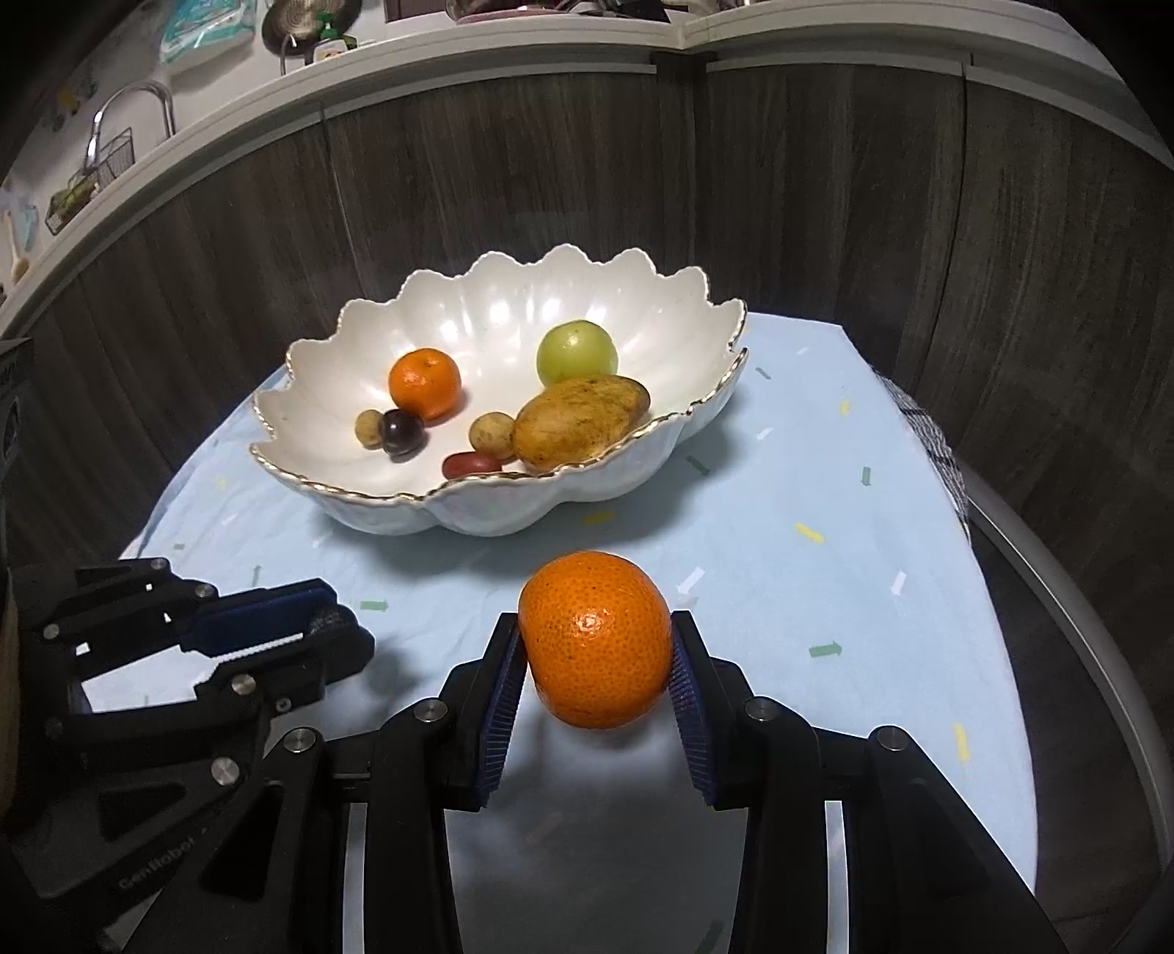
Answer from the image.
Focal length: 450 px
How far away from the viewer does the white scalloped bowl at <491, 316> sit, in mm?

330 mm

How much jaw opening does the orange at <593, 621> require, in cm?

3.4 cm

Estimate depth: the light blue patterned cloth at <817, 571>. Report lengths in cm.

17.7 cm

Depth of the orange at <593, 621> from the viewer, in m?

0.095 m

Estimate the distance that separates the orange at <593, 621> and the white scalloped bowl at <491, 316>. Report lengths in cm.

30.3 cm

